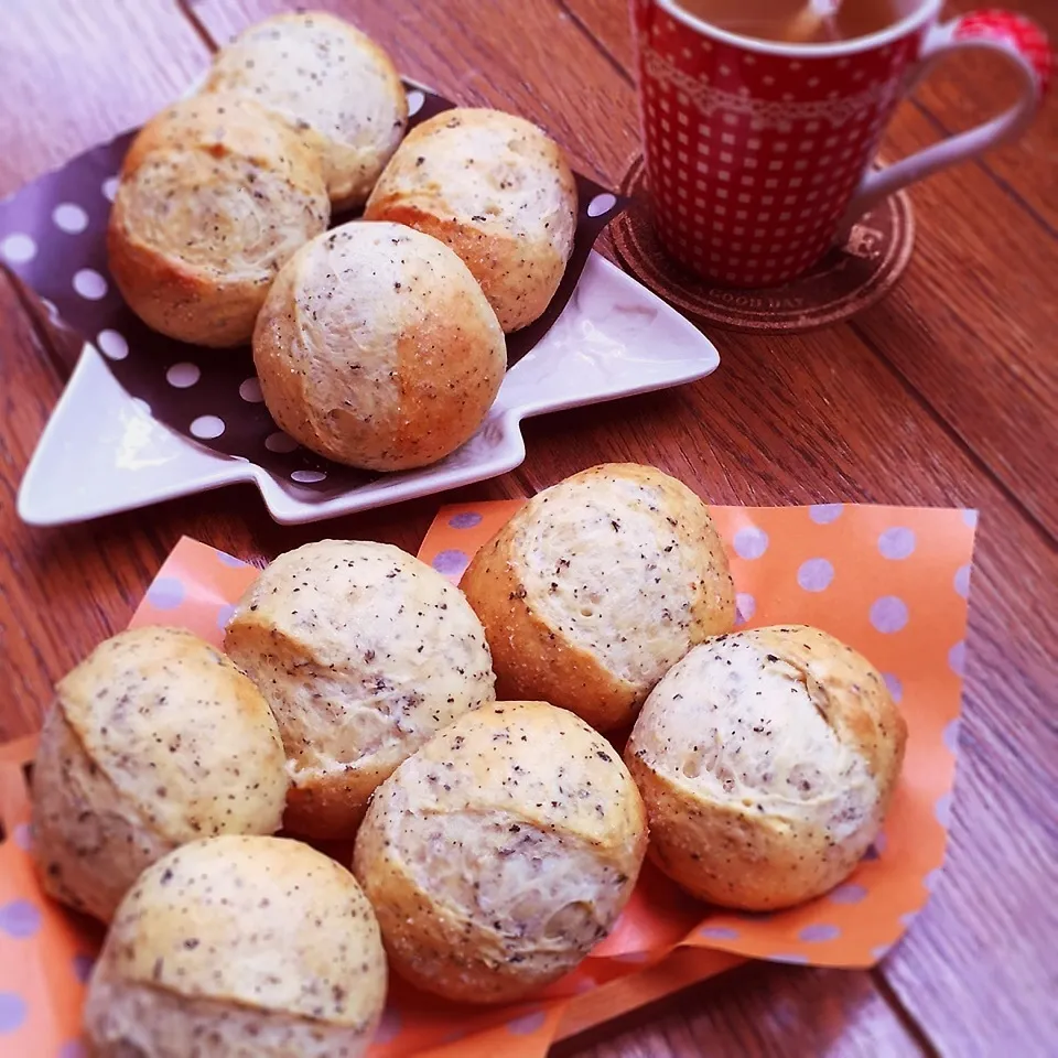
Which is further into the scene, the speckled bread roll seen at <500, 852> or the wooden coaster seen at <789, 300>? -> The wooden coaster.
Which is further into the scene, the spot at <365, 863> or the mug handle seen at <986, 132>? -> The mug handle seen at <986, 132>.
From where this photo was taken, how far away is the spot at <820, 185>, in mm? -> 529 mm.
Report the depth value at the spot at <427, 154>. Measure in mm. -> 537 mm.
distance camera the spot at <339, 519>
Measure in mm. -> 512 mm.
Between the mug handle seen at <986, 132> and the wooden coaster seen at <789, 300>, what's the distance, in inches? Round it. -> 3 in.
